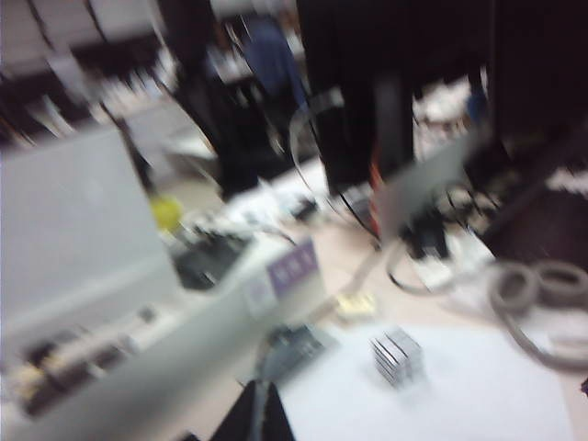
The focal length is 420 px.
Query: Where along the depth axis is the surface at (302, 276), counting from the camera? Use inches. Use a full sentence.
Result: From the lens, the surface at (302, 276) is about 32.7 inches away.
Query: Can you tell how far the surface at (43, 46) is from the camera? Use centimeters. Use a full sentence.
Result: The camera sees the surface at (43, 46) at a depth of 477.3 centimeters.
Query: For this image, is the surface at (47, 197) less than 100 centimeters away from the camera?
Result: yes
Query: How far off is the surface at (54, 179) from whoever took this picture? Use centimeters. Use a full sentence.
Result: The camera sees the surface at (54, 179) at a depth of 63.0 centimeters.
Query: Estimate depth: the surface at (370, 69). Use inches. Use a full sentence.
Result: The range from the camera to the surface at (370, 69) is 41.0 inches.
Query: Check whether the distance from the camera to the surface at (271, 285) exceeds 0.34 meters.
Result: yes
